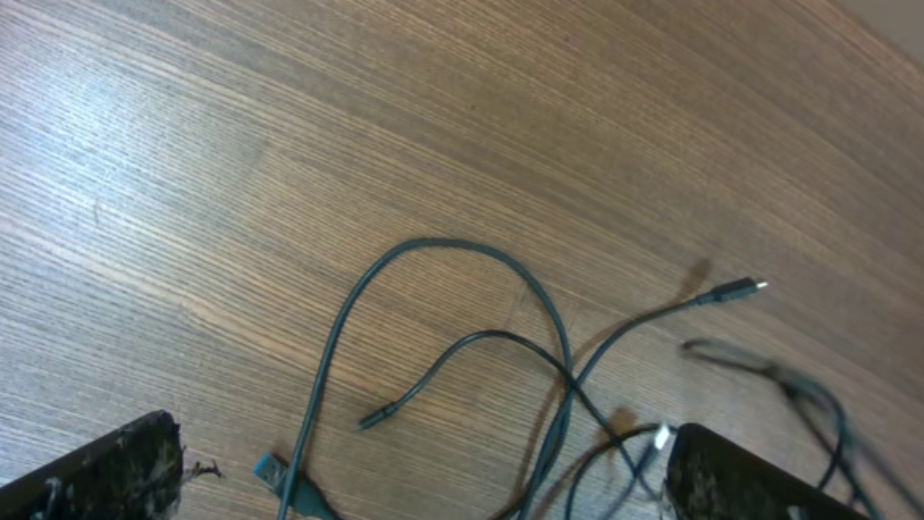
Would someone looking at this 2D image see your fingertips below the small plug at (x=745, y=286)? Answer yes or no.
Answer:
Yes
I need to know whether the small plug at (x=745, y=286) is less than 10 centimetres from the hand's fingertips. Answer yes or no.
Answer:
No
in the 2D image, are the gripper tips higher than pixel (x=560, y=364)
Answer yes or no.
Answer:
No
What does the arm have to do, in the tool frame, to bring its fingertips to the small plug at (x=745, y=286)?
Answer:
20.9 centimetres to the right; 9.2 centimetres down; 22.9 centimetres forward
